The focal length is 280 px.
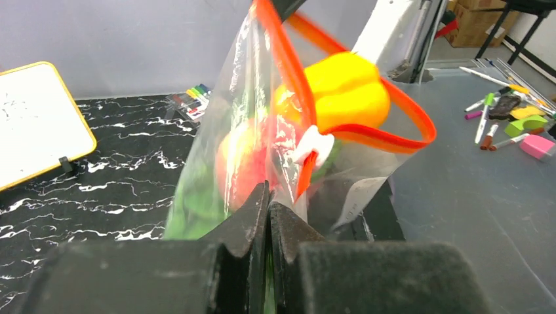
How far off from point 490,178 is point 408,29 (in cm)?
38.1

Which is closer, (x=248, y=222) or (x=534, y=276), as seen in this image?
(x=248, y=222)

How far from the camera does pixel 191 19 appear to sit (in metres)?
0.628

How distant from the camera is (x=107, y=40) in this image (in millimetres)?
651

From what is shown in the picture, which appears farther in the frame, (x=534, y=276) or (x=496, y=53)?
(x=496, y=53)

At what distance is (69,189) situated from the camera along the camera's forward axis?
0.521 m

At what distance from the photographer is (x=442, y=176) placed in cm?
51.9

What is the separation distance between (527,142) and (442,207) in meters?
0.250

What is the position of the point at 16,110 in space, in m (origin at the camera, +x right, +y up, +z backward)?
(-0.480, 0.093, -0.523)

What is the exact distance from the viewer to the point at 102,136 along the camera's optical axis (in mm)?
618

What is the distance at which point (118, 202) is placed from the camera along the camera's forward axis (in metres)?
0.499

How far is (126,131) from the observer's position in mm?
627

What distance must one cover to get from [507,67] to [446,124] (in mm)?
355

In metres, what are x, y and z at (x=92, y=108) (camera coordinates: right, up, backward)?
(-0.439, 0.126, -0.685)

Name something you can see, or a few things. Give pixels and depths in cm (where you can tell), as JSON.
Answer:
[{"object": "red-orange zipper", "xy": [367, 134]}, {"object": "pepper", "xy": [347, 91], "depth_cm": 20.5}, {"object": "white slider", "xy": [313, 144]}]

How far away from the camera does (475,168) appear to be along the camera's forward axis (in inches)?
20.92

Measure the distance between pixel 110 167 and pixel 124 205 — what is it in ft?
0.358

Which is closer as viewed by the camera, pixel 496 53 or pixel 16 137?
pixel 16 137
